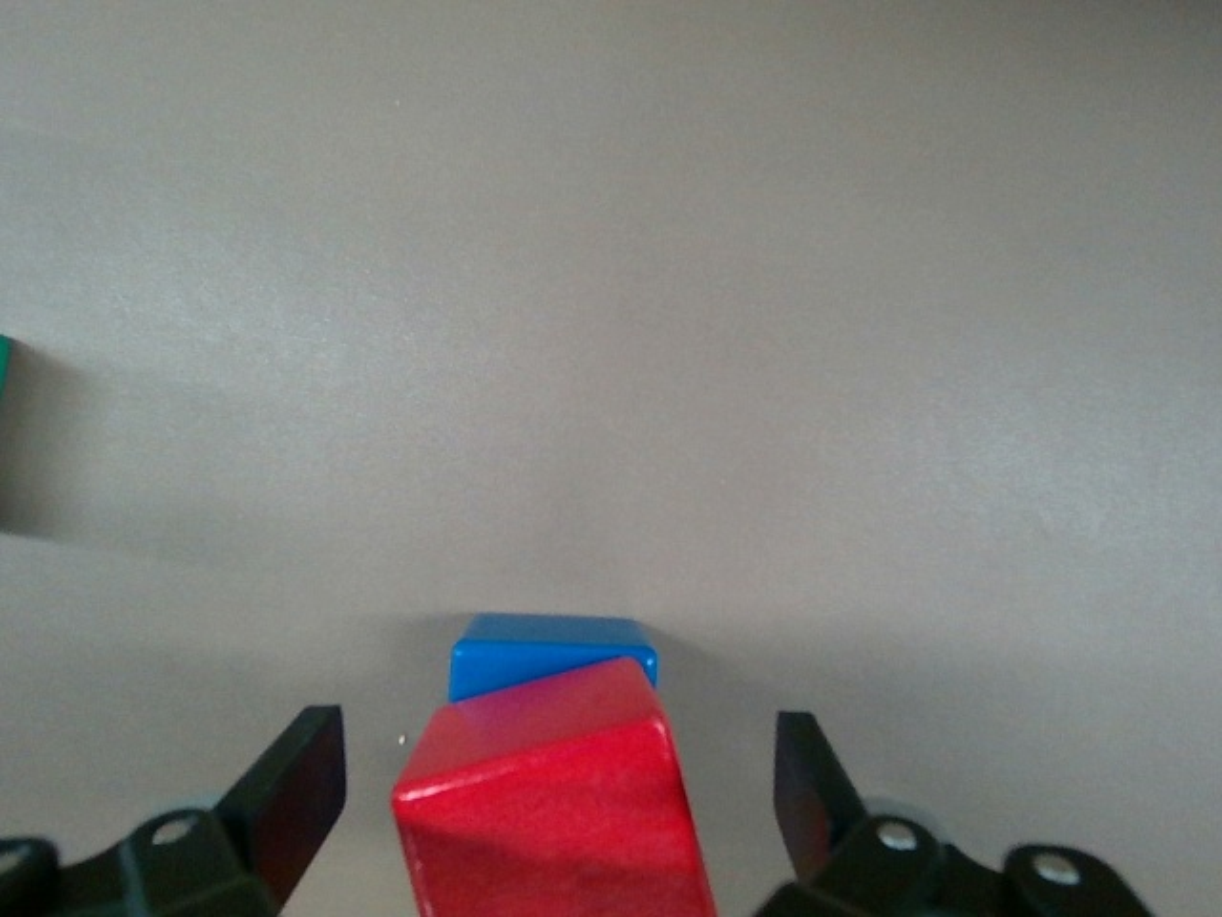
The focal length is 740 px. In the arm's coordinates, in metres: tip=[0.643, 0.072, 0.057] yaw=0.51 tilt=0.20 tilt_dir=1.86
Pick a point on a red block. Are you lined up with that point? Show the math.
Red block: pixel (552, 803)
Where the gripper would land: (567, 730)
Offset right in the picture ≈ -0.002 m
Offset up in the picture ≈ -0.005 m
Picture right, in the arm's axes = (cos(yaw), sin(yaw)) = (cos(0.51), sin(0.51)) = (0.873, 0.488)
Picture up, in the arm's axes = (-sin(yaw), cos(yaw)) = (-0.488, 0.873)
Move = offset right * picture right + offset up * picture up = -0.002 * (0.873, 0.488) + (-0.005) * (-0.488, 0.873) = (0.001, -0.005) m
New position = tip + move = (0.643, 0.072) + (0.001, -0.005) = (0.644, 0.067) m
Distance to move = sqrt(0.001^2 + (-0.005)^2) = 0.005 m
Lined up (within 0.02 m)? 0.005 < 0.02, so yes
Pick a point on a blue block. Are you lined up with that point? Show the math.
Blue block: pixel (552, 656)
Where the gripper would land: (567, 730)
Offset right in the picture ≈ -0.004 m
Offset up in the picture ≈ 0.014 m
Picture right, in the arm's axes = (cos(yaw), sin(yaw)) = (cos(0.51), sin(0.51)) = (0.873, 0.488)
Picture up, in the arm's axes = (-sin(yaw), cos(yaw)) = (-0.488, 0.873)
Move = offset right * picture right + offset up * picture up = -0.004 * (0.873, 0.488) + 0.014 * (-0.488, 0.873) = (-0.010, 0.010) m
New position = tip + move = (0.643, 0.072) + (-0.010, 0.010) = (0.633, 0.082) m
Distance to move = sqrt((-0.010)^2 + 0.010^2) = 0.014 m
Lined up (within 0.02 m)? 0.014 < 0.02, so yes
